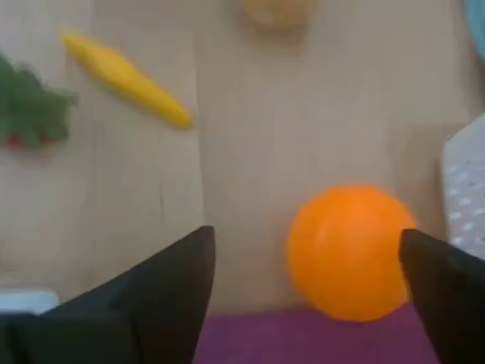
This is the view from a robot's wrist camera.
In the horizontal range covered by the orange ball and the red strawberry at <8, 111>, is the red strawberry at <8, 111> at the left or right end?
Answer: left
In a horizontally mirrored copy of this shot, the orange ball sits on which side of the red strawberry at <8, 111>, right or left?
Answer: left
